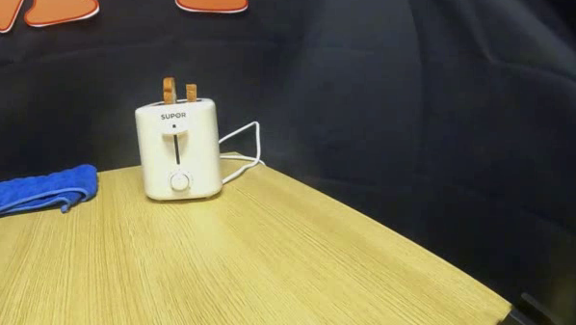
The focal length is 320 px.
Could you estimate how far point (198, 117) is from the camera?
0.446m

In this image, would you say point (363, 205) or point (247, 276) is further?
point (363, 205)

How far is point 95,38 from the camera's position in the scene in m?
0.525

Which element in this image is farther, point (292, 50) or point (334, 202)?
point (292, 50)

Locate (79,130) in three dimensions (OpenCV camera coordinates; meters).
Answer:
(-0.446, -0.100, 0.572)

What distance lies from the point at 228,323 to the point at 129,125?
0.584 meters

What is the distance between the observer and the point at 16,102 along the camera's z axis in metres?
0.466

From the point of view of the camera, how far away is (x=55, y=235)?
32.3 cm

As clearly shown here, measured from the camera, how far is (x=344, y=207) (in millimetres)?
478

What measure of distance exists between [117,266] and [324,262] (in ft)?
0.728

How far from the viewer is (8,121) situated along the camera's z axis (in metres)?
0.465

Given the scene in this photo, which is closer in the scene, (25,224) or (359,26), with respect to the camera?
(25,224)

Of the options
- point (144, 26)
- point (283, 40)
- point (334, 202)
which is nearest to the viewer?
point (334, 202)

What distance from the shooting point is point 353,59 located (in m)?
0.697

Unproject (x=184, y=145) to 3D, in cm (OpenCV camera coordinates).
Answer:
(-15.3, -3.1, 44.8)

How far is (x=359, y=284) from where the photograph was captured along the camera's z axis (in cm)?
27.8

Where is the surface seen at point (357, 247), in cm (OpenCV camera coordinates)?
(8.9, 10.6, 35.3)

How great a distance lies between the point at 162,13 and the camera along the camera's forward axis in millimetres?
582

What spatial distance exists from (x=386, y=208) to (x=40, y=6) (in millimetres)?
930

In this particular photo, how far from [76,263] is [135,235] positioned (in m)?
0.093

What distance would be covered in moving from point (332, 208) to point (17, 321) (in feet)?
1.435

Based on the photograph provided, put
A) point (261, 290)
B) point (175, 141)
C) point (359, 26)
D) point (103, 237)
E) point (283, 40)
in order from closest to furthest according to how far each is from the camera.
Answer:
point (261, 290) < point (103, 237) < point (175, 141) < point (359, 26) < point (283, 40)

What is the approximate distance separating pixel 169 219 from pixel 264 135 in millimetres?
460
